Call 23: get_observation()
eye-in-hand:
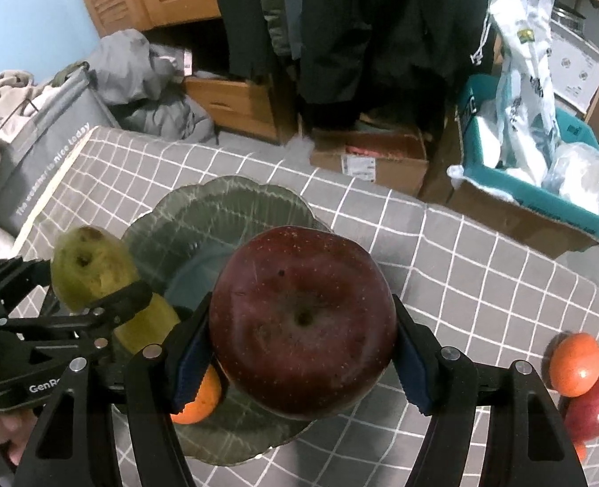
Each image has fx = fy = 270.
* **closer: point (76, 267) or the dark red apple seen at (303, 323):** dark red apple seen at (303, 323)
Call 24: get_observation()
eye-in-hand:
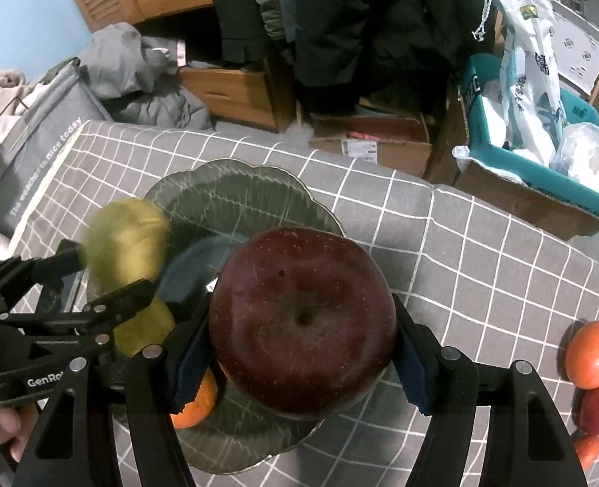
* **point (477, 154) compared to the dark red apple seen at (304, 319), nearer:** dark red apple seen at (304, 319)
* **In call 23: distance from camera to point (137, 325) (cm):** 17.6
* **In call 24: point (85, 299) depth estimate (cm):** 25.0
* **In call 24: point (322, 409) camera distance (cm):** 7.5
